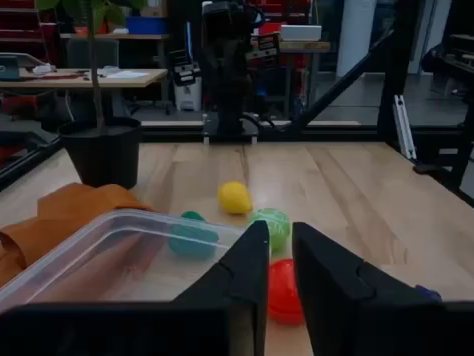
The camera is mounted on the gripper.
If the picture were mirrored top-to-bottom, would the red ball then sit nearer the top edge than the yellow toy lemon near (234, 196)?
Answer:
yes
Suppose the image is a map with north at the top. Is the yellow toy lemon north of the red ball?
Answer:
yes
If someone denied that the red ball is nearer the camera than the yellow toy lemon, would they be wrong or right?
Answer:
wrong
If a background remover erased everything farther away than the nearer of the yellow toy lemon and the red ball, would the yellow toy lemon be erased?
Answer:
yes
